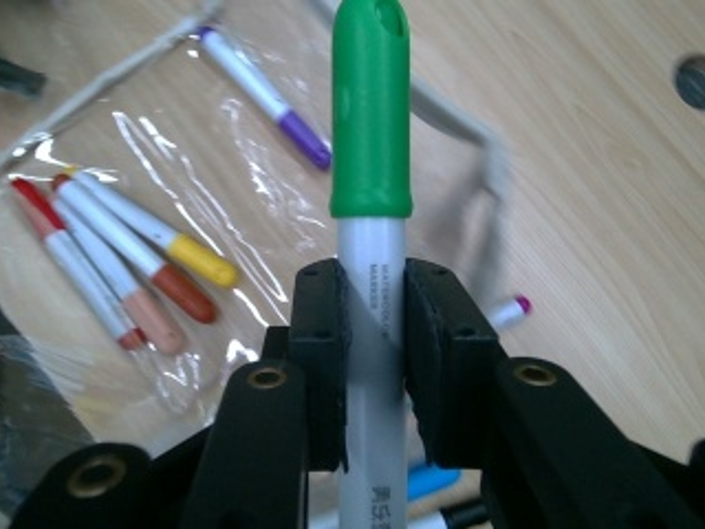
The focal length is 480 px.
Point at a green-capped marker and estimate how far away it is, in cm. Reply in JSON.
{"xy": [371, 133], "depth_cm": 10.1}
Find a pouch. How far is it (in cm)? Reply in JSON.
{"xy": [228, 142], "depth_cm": 33.9}
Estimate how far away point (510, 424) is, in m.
0.07
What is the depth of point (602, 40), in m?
0.38
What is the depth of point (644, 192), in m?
0.36
